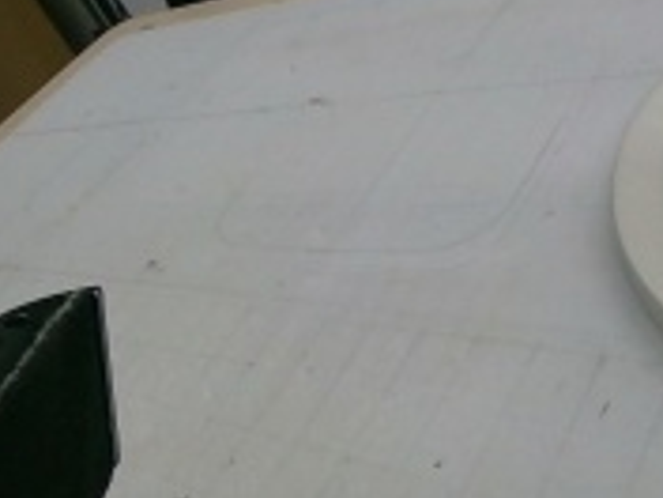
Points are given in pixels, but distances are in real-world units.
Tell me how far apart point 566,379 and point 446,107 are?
0.557ft

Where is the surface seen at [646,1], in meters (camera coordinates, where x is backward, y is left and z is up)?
(-0.347, -0.131, 0.103)

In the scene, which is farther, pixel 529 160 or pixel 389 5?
pixel 389 5

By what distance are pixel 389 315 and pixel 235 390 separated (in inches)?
2.29

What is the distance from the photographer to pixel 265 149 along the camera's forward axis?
1.331ft

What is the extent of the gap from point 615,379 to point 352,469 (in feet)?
0.246

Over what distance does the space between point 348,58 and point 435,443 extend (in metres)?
0.274

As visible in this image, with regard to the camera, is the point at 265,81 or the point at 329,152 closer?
the point at 329,152

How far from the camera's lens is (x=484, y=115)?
1.105 ft

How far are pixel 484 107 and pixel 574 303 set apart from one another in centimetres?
13.0

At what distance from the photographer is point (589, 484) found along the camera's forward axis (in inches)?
7.46

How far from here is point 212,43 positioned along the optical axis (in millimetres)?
570

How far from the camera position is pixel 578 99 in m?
0.314

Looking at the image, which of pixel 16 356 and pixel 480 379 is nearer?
pixel 16 356

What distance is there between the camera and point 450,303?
25.9 centimetres

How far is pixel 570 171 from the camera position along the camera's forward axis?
0.928ft

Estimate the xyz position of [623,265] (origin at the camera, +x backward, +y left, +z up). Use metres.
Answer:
(-0.238, -0.085, -0.005)

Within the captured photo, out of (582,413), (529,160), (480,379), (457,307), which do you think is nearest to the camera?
(582,413)

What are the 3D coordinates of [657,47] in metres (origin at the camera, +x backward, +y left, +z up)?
(-0.317, -0.125, 0.077)

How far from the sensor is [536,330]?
0.769 feet

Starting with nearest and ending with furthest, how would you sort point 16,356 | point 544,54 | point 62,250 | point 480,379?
point 16,356 → point 480,379 → point 544,54 → point 62,250

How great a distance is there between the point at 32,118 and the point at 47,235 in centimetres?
21.6

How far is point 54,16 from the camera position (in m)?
2.146
